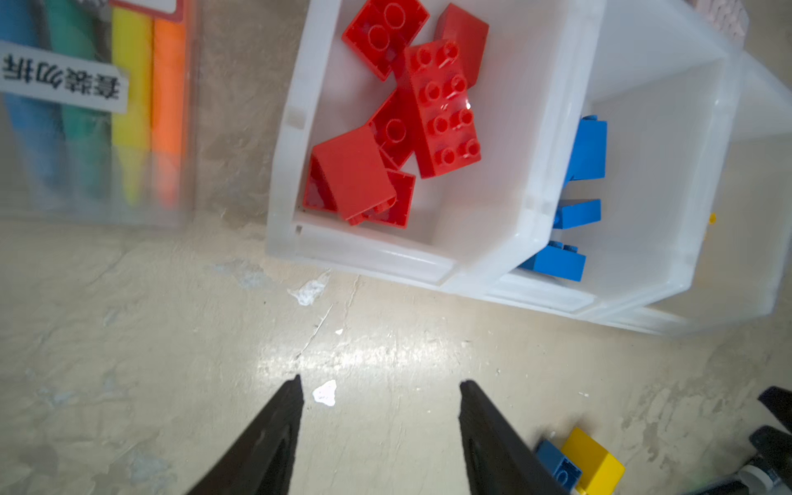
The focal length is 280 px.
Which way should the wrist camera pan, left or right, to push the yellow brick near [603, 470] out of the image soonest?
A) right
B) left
B
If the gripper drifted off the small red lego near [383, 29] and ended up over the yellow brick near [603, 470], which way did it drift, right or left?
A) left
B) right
B
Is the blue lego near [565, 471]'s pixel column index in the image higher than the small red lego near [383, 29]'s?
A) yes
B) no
A
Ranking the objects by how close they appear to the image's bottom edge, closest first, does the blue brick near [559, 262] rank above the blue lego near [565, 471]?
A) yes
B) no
B
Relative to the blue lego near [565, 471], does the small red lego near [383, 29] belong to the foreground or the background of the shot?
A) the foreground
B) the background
A
